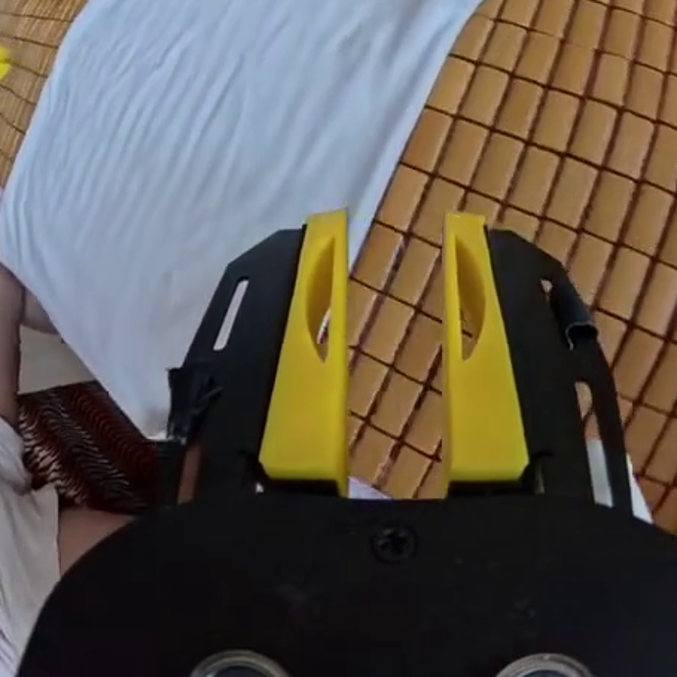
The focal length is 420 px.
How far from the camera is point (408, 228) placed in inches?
10.24

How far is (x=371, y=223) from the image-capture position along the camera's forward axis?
10.54 inches

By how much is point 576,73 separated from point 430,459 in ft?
0.90

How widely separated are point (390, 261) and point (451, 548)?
230 mm

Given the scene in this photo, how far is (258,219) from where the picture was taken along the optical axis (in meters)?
0.30

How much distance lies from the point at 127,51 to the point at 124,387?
339 mm

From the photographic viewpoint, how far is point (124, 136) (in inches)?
13.46

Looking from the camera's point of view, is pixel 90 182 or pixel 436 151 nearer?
pixel 436 151

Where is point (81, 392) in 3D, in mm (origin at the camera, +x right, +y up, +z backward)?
(-468, -123, -710)

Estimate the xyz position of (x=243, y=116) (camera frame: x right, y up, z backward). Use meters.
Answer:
(-0.081, 0.169, -0.295)

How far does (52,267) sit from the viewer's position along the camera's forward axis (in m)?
0.40

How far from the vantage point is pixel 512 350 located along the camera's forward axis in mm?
76

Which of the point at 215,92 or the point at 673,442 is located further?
the point at 215,92

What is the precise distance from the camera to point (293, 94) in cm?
27.9

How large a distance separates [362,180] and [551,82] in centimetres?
14.5

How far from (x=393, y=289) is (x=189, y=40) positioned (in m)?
0.30

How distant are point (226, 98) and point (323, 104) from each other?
0.296 feet

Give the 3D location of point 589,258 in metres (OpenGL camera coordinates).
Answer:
(0.151, 0.041, -0.219)

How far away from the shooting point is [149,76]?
1.079ft

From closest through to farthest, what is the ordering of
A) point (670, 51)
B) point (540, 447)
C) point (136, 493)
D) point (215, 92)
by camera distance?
point (540, 447) → point (670, 51) → point (215, 92) → point (136, 493)

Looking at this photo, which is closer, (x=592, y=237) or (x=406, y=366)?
(x=592, y=237)

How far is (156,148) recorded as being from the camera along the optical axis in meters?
0.33

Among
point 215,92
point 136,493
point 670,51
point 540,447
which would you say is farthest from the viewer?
point 136,493
